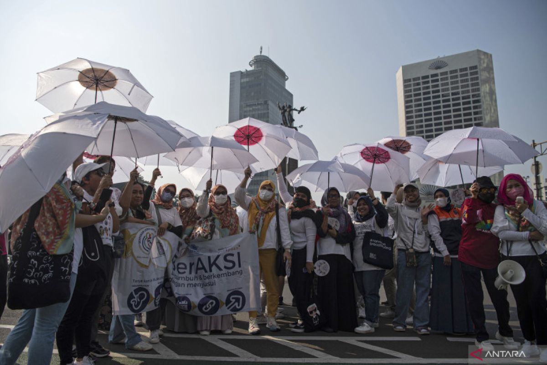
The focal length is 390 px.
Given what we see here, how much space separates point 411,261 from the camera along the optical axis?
5504 mm

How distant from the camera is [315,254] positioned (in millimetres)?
5828

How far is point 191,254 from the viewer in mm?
5523

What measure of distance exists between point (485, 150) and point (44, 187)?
240 inches

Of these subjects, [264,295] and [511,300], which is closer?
[264,295]

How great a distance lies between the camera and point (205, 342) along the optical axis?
4.79 metres

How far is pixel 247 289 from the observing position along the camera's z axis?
5426mm

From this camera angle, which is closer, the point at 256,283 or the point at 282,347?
the point at 282,347

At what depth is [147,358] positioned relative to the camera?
4125mm

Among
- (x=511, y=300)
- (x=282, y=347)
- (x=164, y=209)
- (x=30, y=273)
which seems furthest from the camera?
(x=511, y=300)

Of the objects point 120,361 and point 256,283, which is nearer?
point 120,361

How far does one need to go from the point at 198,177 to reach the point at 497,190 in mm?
5223

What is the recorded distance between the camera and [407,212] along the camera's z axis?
5676 mm

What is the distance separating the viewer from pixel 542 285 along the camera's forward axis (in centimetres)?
423

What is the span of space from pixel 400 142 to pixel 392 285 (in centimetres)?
297

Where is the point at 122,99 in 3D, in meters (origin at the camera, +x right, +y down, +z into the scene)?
(-2.25, -1.23, 5.75)

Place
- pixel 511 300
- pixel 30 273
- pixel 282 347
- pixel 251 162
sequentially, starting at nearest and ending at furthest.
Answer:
1. pixel 30 273
2. pixel 282 347
3. pixel 251 162
4. pixel 511 300

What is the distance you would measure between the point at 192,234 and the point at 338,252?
7.01ft

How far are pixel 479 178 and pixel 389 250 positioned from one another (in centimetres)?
155

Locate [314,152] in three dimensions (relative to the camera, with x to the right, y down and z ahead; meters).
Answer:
(0.82, -0.60, 7.71)

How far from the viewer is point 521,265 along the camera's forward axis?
4.31 metres

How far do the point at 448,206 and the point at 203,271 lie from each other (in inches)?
145

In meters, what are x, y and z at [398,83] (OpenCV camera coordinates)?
(25.72, -20.29, 79.50)
